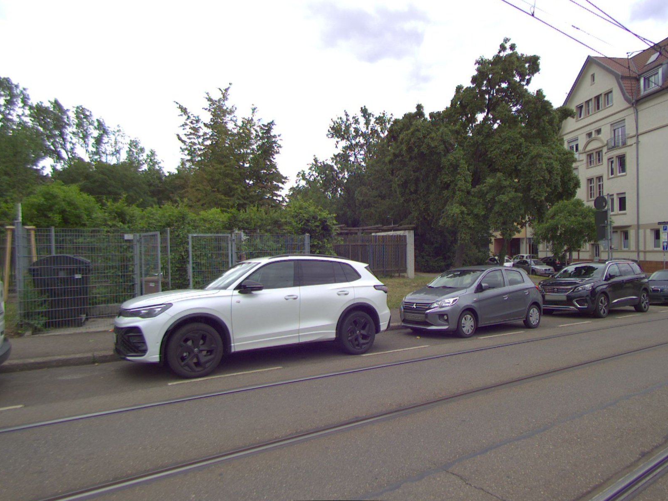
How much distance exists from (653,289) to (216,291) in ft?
55.5

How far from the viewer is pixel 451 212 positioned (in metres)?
14.4

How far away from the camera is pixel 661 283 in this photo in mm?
15394

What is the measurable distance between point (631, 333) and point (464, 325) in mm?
3143

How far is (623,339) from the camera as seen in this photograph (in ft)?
23.9

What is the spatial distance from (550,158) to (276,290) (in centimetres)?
1157

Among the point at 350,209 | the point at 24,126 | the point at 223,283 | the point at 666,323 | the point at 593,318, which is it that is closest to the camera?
the point at 223,283

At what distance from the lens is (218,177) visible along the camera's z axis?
24804 millimetres

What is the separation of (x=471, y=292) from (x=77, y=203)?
38.7ft

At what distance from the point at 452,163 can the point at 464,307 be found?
27.3 ft

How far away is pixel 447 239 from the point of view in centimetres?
3026

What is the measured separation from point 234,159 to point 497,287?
19.5m

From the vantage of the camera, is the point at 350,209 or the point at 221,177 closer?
the point at 221,177

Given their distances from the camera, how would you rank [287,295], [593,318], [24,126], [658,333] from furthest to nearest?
1. [24,126]
2. [593,318]
3. [658,333]
4. [287,295]

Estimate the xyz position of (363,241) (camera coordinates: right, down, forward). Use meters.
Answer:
(1.42, -0.44, 20.10)

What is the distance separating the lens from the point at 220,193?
963 inches

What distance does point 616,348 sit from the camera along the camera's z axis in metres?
6.68

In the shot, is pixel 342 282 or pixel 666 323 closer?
pixel 342 282

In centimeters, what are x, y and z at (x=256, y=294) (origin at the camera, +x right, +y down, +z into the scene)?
(-113, 61, 603)

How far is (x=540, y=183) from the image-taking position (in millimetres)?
13628

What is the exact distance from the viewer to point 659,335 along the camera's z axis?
776 cm

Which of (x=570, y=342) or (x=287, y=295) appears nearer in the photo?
(x=287, y=295)

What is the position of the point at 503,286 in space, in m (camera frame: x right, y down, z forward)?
(3.89, 0.78, 9.31)
